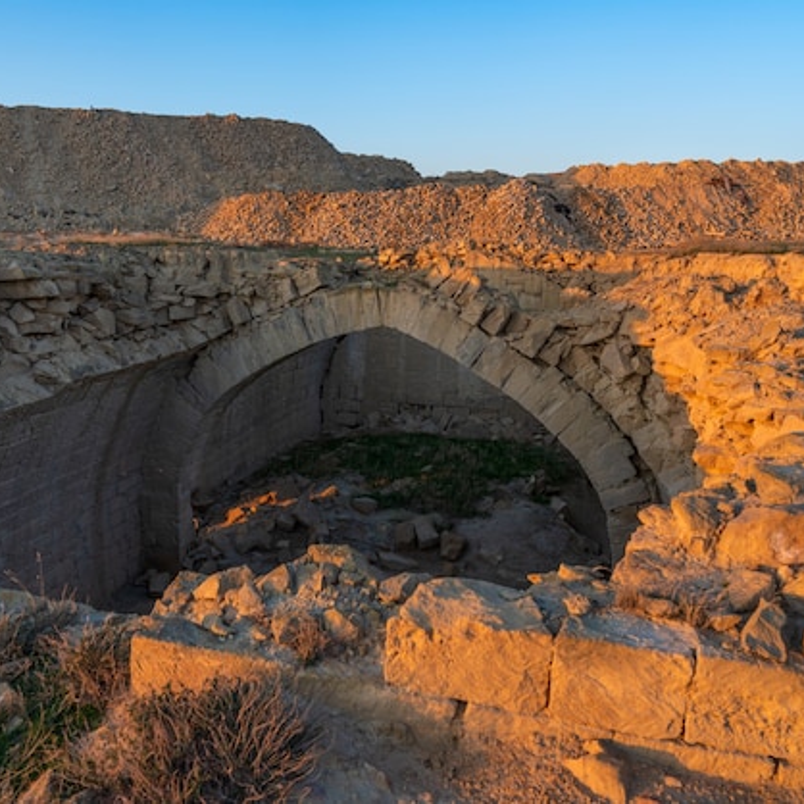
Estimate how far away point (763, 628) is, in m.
2.32
